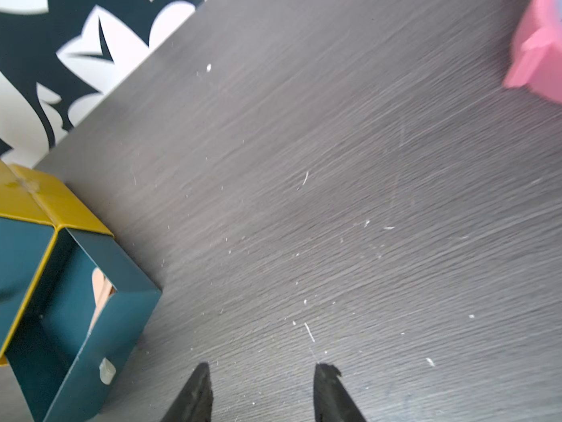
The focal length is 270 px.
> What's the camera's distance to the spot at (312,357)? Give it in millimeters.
The depth is 238 mm.
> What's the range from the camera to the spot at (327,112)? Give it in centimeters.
Around 28.2 cm.
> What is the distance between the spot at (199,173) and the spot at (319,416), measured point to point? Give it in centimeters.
Looks like 31.0 cm.
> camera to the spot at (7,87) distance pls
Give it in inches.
Maybe 16.9 in.
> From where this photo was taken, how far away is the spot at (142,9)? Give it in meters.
Somewhere near 0.404 m.
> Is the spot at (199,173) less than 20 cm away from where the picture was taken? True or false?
False
